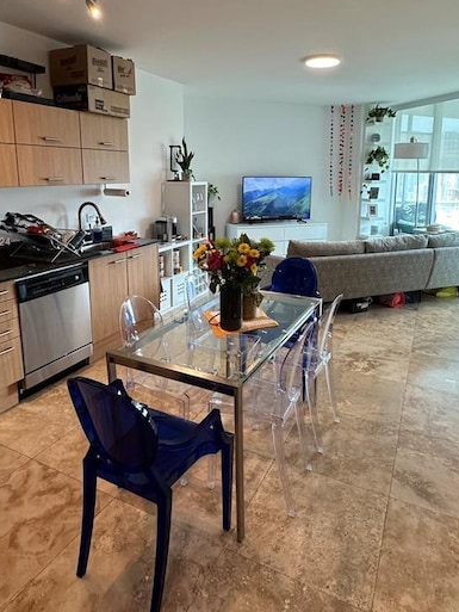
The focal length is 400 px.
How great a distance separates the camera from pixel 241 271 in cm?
207

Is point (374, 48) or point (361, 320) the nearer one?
point (374, 48)

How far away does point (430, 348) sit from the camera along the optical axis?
12.2ft

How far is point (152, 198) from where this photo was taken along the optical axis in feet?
15.1

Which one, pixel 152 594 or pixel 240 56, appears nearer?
pixel 152 594

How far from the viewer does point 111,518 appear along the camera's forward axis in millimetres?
2108

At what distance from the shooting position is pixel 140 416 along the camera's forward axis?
4.53ft

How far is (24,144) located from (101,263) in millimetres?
1067

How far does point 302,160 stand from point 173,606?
626 centimetres

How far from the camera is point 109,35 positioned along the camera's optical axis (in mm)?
2910

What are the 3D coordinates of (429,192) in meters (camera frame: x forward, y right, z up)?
(6.03, 3.15, 1.82)

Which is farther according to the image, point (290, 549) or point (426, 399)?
point (426, 399)

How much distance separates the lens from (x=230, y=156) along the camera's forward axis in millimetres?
6177

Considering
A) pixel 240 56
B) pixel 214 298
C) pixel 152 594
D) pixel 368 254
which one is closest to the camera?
pixel 152 594

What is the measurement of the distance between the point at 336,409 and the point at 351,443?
1.03ft

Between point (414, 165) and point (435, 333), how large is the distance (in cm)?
338

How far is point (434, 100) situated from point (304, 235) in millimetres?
2846

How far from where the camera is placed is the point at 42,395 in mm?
3086

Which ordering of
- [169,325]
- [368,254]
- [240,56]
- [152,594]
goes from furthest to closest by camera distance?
[368,254], [240,56], [169,325], [152,594]

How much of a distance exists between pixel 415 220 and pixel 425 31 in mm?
3959

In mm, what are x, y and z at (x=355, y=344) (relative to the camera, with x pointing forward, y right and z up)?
(3837, 1188, -313)

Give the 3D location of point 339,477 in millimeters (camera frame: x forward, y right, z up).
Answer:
(2307, 589, -879)

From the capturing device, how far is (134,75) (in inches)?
135
